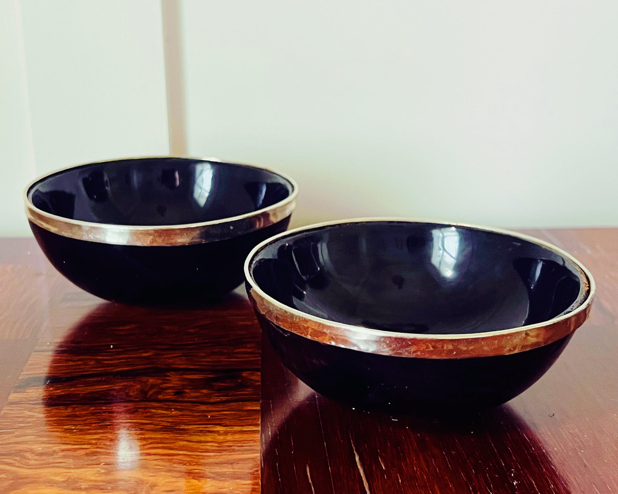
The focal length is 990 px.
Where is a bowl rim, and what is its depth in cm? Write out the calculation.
Position in the image: (419, 340)
Endpoints: (251, 303), (585, 318)
Size in pixels = √((585 - 251)² + (318 - 303)²) = 334 px
Actual size ≈ 11.8 cm
Distance = focal length × actual size / size in pixels = 990 × 11.8 / 334 = 35.0 cm
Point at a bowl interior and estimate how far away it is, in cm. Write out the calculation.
Position in the image: (417, 278)
Endpoints: (249, 266), (586, 288)
Size in pixels = √((586 - 249)² + (288 - 266)²) = 338 px
Actual size ≈ 15.2 cm
Distance = focal length × actual size / size in pixels = 990 × 15.2 / 338 = 44.5 cm
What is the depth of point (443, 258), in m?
0.45
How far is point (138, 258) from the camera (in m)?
0.43
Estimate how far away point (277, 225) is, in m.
0.46
